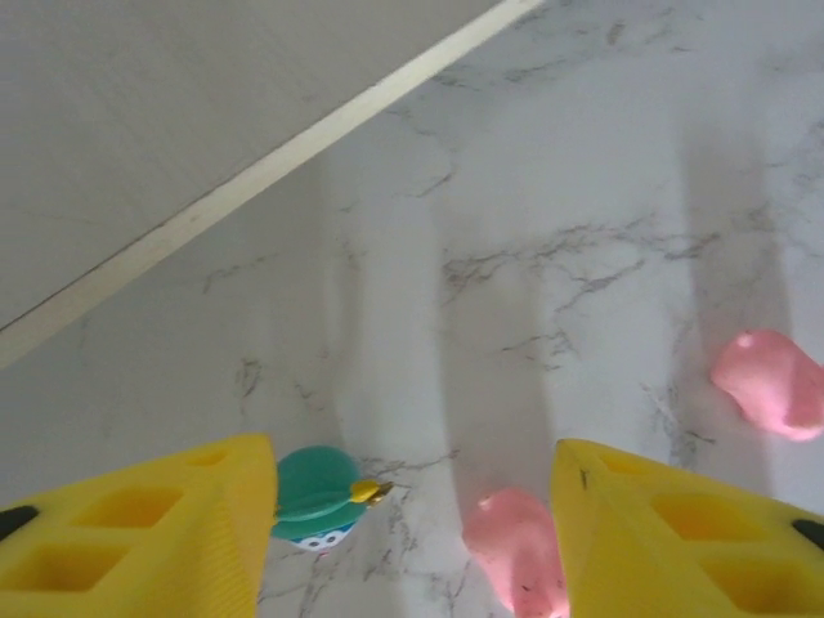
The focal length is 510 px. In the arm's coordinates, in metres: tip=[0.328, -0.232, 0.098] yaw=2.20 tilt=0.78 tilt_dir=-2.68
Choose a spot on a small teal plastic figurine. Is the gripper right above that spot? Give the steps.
Small teal plastic figurine: at (325, 496)
Spot straight below the gripper: (376, 451)
Gap right in the picture: about -0.018 m
Gap up in the picture: about -0.011 m
Picture right, in the arm's axes = (cos(yaw), sin(yaw)) = (cos(2.20), sin(2.20)) = (-0.589, 0.808)
Picture up, in the arm's axes = (-sin(yaw), cos(yaw)) = (-0.808, -0.589)
Move = gap right * picture right + gap up * picture up = -0.018 * (-0.589, 0.808) + (-0.011) * (-0.808, -0.589) = (0.019, -0.008) m
Goal = tip + move = (0.328, -0.232) + (0.019, -0.008) = (0.347, -0.240) m
Length of the move = sqrt(0.019^2 + (-0.008)^2) = 0.021 m
Lined up (within 0.02 m)? 0.021 >= 0.02, so no
